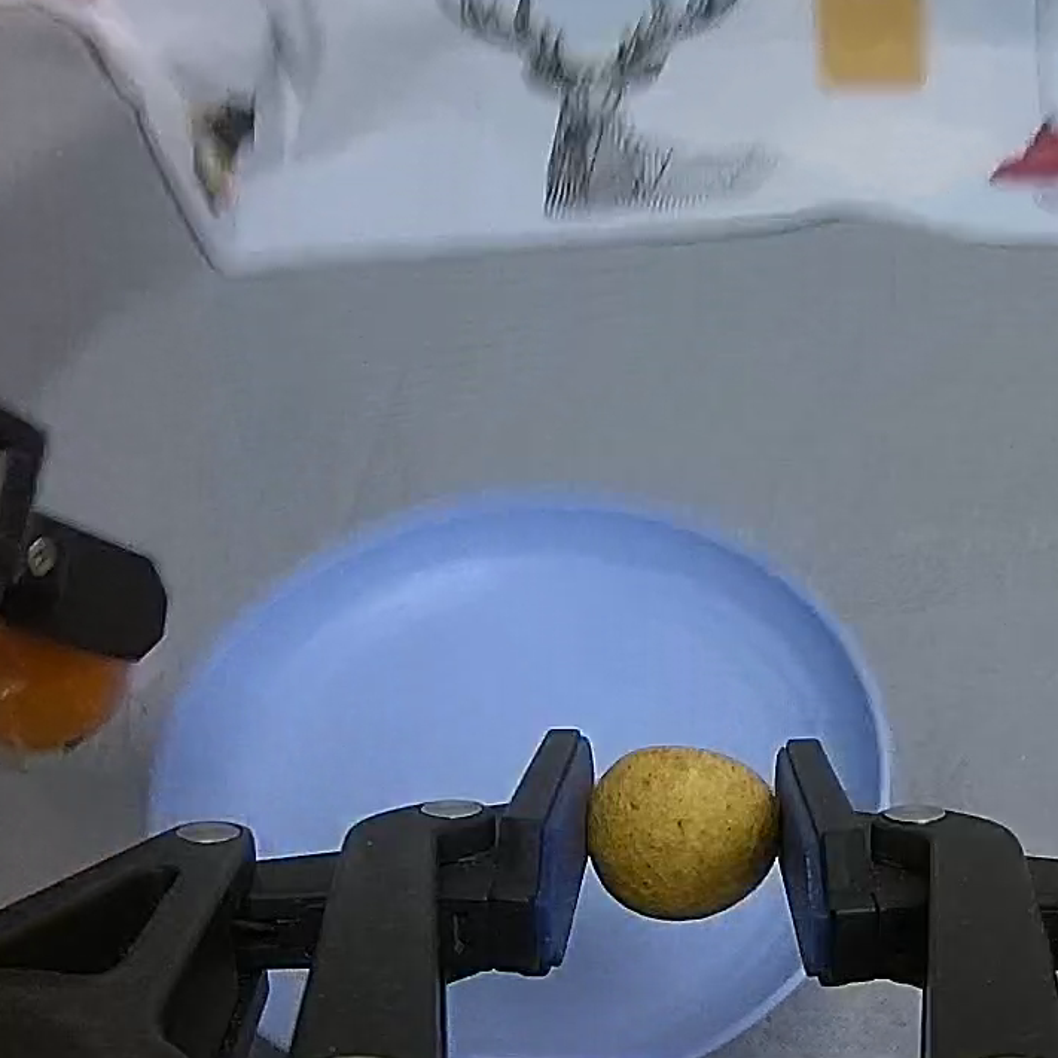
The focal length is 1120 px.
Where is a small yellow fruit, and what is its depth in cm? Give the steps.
Position in the image: (680, 831)
Opposite edges: (683, 747), (683, 921)
Apparent size = 921 - 747 = 174 px
True size ~ 2.0 cm
Distance from the camera = focal length * true size / apparent size = 1120 * 2.0 / 174 = 12.9 cm
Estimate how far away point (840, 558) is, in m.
0.36
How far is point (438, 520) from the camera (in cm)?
35.1
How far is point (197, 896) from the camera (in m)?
0.08
